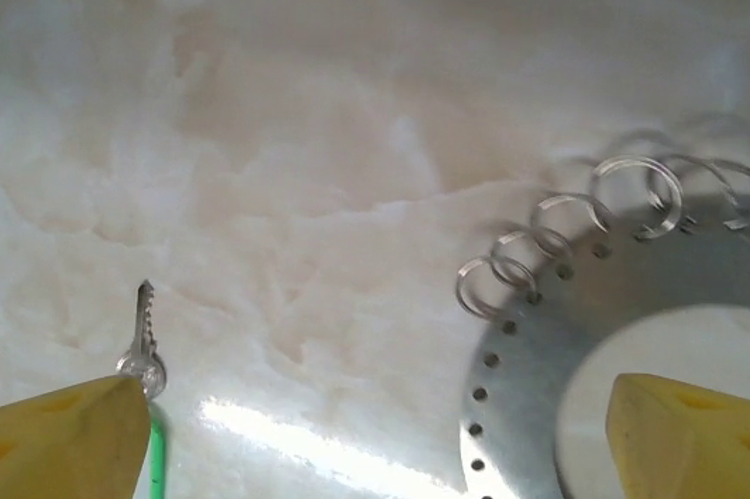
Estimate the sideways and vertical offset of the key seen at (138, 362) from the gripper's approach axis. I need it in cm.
8.4 centimeters to the left, 6.8 centimeters down
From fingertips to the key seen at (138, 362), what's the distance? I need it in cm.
roughly 13.6 centimeters
